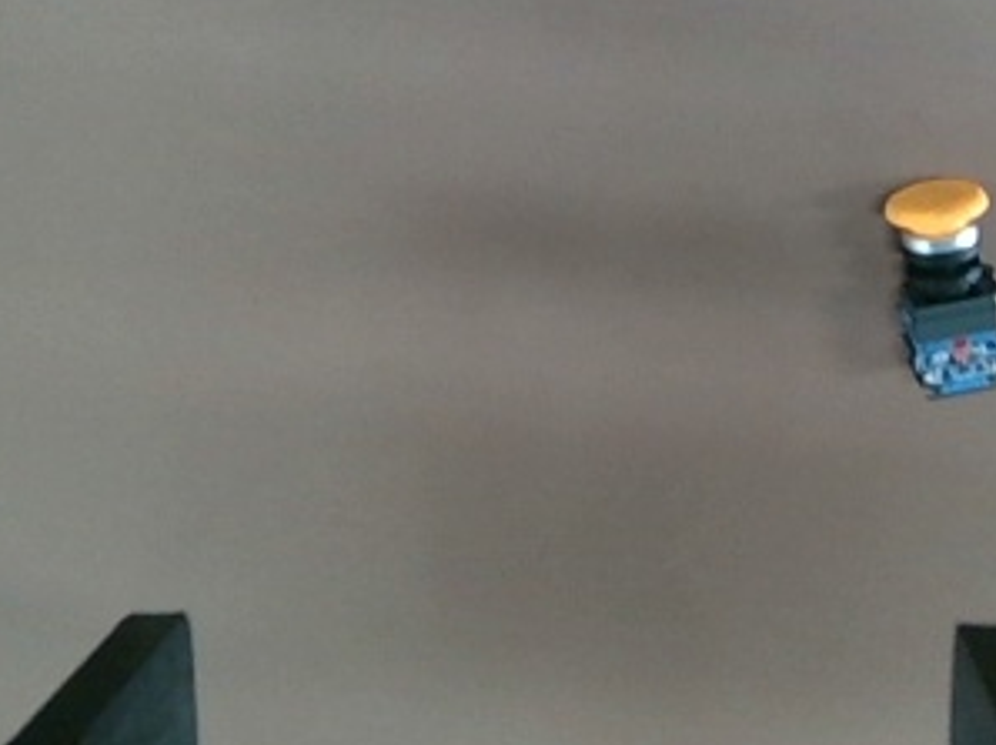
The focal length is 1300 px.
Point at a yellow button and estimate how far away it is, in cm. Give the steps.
Position in the image: (934, 212)
Edges: (884, 208), (987, 208)
Span in pixels = 987 − 884 = 103 px
Real span ≈ 3.9 cm
Distance from the camera = focal length × real span ÷ span in pixels = 1300 × 3.9 ÷ 103 = 49.2 cm
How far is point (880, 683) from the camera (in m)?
0.572
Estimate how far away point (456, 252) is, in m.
0.513
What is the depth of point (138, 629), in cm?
14.6
